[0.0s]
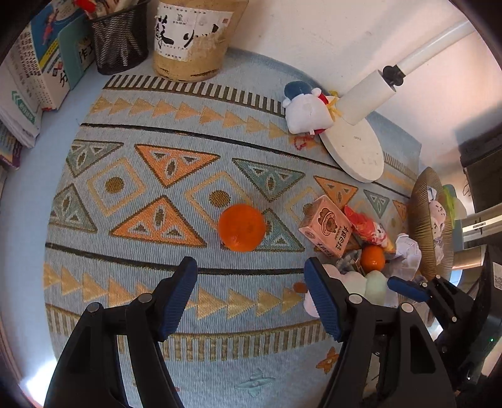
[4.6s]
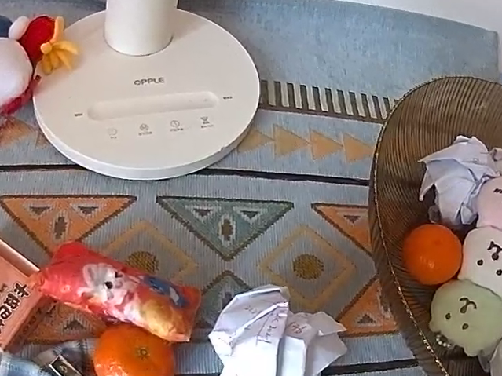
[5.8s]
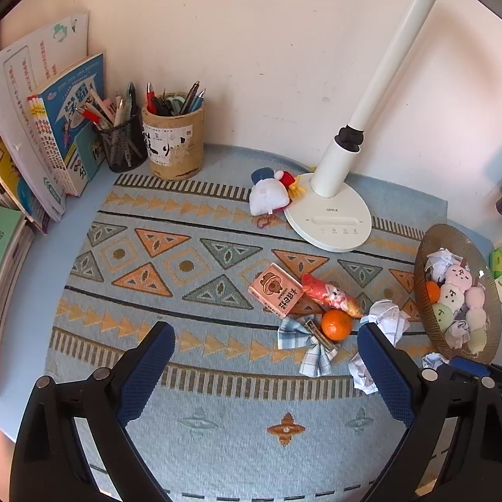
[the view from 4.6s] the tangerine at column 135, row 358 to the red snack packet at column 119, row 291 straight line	0.032 meters
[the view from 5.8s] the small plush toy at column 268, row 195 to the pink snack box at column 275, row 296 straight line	0.143 meters
